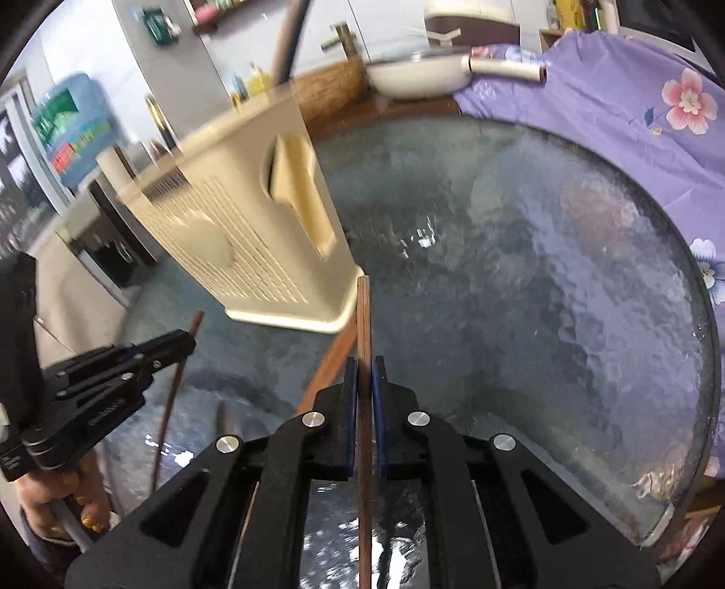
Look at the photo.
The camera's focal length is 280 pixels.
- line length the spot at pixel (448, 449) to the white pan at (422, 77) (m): 0.685
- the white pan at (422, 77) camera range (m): 0.484
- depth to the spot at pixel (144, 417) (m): 0.204
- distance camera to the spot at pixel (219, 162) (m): 0.098
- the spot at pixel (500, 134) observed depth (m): 0.347
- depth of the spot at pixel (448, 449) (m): 0.063
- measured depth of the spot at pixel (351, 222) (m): 0.291
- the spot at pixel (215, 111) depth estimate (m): 0.798
